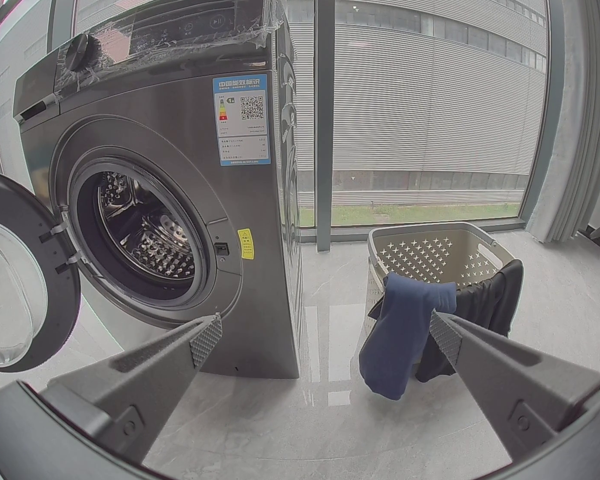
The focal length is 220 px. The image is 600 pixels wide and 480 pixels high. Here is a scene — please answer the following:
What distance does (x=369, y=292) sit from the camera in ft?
2.089

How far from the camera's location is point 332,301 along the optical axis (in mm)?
855

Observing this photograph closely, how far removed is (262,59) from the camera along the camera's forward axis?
20.1 centimetres

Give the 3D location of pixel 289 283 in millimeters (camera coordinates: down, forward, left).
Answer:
(76, 390, 19)

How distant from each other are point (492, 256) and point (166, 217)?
0.993m

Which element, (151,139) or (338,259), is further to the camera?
(338,259)

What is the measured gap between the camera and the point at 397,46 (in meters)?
0.714

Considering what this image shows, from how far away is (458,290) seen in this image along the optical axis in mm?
420

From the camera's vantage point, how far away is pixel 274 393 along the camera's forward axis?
1.874ft

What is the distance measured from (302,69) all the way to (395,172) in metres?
0.674

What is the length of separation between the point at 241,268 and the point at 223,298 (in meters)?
0.095

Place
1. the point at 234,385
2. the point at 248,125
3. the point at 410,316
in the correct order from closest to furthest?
the point at 248,125
the point at 410,316
the point at 234,385

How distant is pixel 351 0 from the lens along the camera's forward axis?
609 mm

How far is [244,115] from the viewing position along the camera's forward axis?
237mm

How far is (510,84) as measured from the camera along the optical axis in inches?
28.59

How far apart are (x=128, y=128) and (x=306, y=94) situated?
755 mm

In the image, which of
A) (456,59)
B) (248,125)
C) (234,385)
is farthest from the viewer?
(456,59)

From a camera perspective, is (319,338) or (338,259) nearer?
(319,338)

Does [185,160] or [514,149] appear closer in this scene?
[185,160]

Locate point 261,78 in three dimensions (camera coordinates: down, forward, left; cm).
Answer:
(-18.2, 21.3, 4.9)

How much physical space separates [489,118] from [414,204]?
673 millimetres

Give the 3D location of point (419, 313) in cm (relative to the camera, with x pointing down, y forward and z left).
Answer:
(14.5, 38.3, -22.1)

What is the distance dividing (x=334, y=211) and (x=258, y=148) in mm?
944
